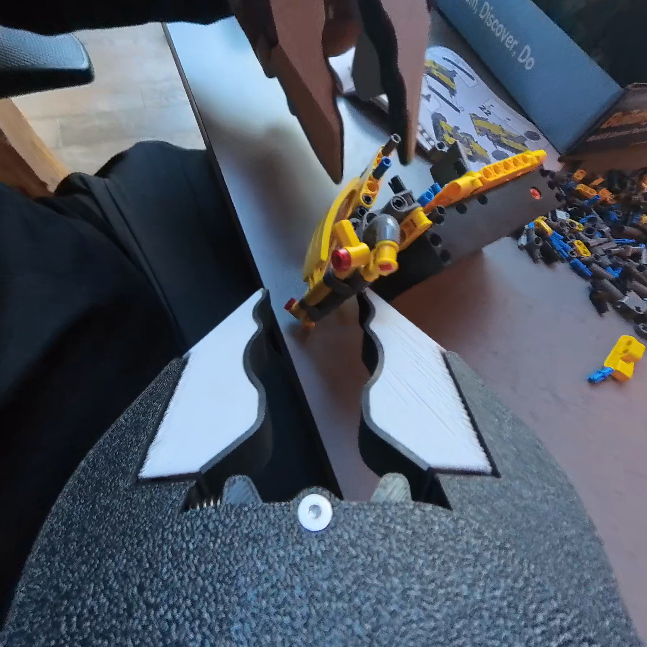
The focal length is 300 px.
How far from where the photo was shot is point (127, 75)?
47.63 inches

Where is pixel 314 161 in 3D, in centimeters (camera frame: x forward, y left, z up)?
(22.6, 0.7, 12.4)

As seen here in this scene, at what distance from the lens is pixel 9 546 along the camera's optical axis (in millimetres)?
109

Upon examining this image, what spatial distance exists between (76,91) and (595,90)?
5.381ft

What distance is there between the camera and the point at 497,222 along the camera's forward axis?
0.466ft

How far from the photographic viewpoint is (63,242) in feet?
0.541

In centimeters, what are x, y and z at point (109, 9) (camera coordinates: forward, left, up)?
(21.3, 15.6, 22.9)

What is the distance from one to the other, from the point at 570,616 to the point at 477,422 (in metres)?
0.036

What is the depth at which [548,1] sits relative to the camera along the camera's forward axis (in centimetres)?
28.0

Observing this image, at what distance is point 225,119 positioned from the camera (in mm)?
228

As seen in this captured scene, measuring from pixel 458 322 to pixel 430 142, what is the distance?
158 mm

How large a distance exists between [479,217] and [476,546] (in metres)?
0.133

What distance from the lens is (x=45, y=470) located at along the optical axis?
119 mm

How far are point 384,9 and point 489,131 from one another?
0.182 metres

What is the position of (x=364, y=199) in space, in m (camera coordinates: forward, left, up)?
(0.131, -0.018, 0.055)

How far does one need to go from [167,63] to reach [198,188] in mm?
1487

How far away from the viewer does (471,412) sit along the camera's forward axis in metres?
0.076

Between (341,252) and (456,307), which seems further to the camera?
(456,307)

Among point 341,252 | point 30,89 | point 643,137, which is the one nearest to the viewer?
point 341,252

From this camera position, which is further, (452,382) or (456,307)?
(456,307)

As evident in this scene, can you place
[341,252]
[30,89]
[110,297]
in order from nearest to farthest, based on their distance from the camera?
[341,252], [110,297], [30,89]

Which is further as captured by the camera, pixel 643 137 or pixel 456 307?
pixel 643 137

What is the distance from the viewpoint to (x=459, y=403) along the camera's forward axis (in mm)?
78
